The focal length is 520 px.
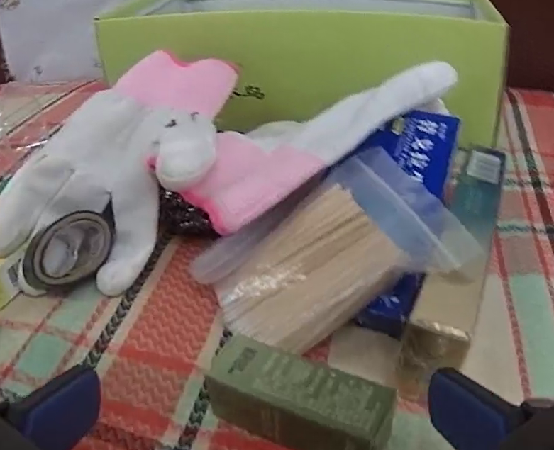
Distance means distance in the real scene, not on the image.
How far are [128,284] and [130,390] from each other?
0.06 meters

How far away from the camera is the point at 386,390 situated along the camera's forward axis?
0.16 metres

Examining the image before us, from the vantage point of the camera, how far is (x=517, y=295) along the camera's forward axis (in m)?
0.22

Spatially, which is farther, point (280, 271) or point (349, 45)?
point (349, 45)

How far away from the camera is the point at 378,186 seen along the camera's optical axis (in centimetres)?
21.3

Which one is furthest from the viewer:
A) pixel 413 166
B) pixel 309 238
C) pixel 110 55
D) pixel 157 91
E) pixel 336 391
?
pixel 110 55

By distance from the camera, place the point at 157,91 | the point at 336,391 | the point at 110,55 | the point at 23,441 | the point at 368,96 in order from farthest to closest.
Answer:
1. the point at 110,55
2. the point at 157,91
3. the point at 368,96
4. the point at 336,391
5. the point at 23,441

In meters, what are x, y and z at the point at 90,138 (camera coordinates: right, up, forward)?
(-0.097, 0.046, 0.261)

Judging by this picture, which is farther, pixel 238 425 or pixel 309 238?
pixel 309 238

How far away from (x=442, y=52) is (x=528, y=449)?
0.27 meters

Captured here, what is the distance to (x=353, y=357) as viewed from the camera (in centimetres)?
20.0

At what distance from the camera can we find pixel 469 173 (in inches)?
9.46

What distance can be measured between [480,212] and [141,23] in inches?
9.85

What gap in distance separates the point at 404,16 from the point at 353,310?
0.623ft

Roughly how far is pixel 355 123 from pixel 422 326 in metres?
0.11

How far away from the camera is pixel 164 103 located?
280 millimetres

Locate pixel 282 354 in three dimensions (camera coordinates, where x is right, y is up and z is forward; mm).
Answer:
(2, -43, 173)

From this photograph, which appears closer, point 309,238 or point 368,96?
point 309,238

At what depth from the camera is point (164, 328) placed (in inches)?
8.44

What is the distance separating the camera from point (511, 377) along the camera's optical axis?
0.18 metres

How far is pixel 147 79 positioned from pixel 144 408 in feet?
0.64

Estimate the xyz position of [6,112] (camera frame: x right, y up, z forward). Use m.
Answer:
(-0.258, 0.110, 0.452)

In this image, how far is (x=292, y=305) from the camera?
0.20 m
